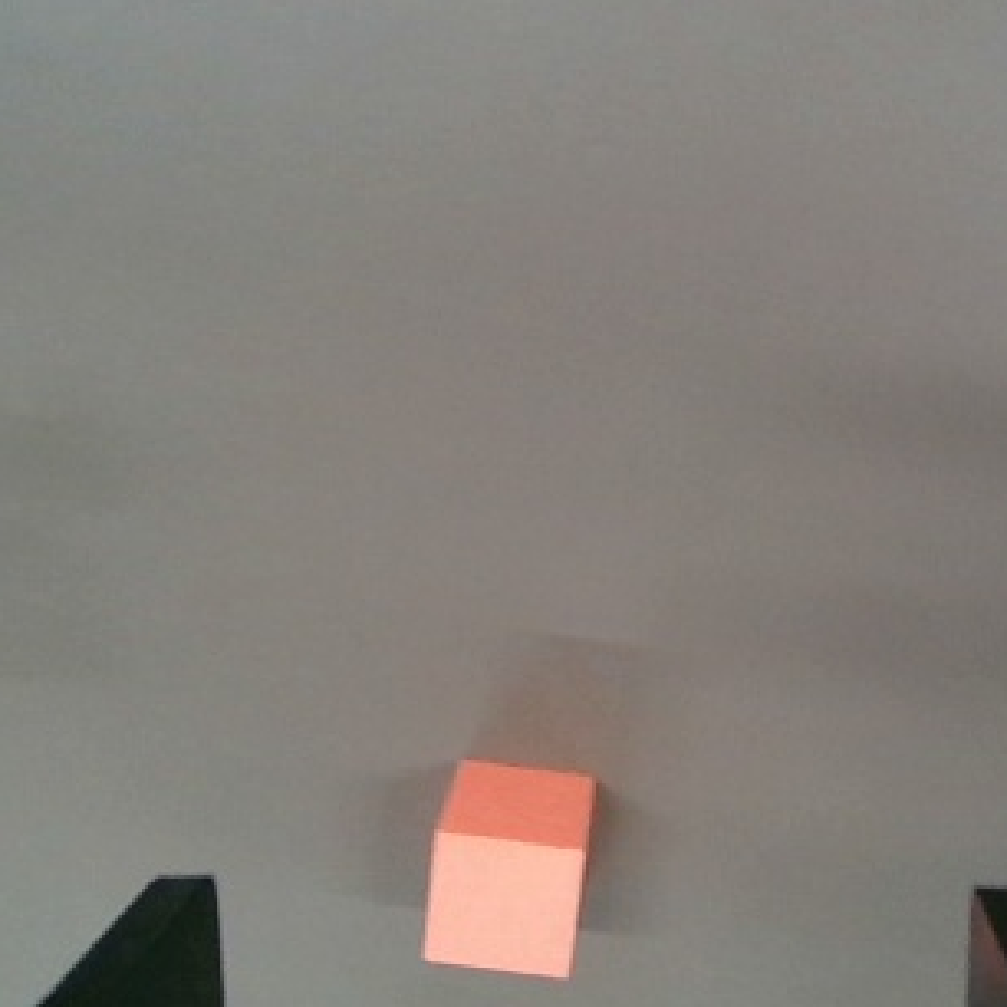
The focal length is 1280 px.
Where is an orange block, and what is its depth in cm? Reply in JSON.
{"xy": [518, 827], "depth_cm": 52.9}
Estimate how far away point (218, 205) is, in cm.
49.7
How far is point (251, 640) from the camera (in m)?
0.551
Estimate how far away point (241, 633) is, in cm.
55.1
